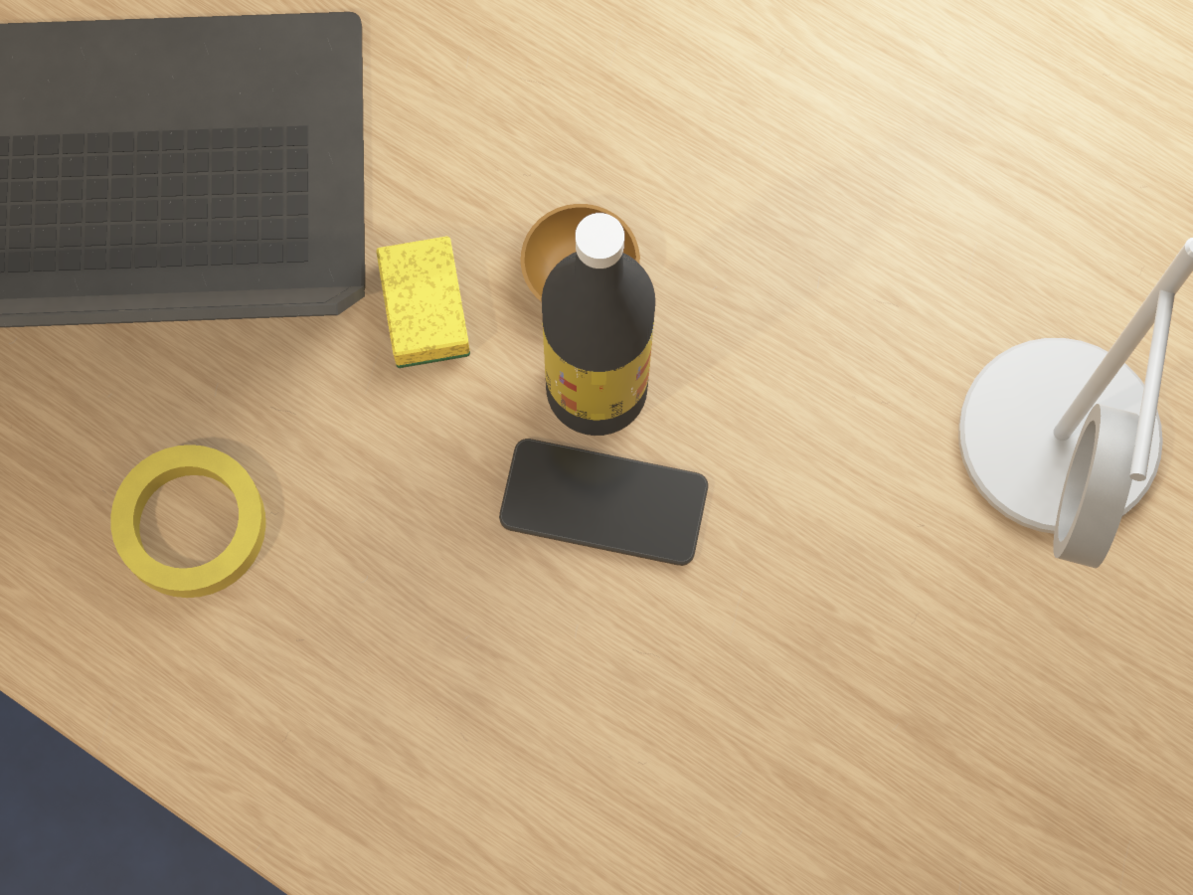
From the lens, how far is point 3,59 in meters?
1.695

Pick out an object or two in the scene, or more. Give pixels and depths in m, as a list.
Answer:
- phone (603,501): 1.602 m
- bottle (597,331): 1.429 m

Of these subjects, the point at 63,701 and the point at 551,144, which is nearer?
the point at 63,701

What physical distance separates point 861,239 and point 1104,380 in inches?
10.44

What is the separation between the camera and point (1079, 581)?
5.235ft

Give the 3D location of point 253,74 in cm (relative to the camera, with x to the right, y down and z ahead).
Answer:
(-26.5, -28.8, 169.3)

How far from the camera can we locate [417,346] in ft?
5.280

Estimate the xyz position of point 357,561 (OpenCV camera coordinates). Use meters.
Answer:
(-0.174, 0.083, 1.597)

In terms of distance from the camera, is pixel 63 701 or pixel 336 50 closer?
pixel 63 701

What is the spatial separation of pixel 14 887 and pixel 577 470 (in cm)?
99.4

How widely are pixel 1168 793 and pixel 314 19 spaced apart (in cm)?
86.5

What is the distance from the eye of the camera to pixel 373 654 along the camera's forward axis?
1.577m

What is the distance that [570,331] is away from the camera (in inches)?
56.57

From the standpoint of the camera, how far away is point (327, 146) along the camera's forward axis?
1.676 metres

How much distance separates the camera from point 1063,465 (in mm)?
1606

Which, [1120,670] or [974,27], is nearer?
[1120,670]

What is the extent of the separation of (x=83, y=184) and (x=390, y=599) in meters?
0.400

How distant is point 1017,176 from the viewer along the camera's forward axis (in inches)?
66.35
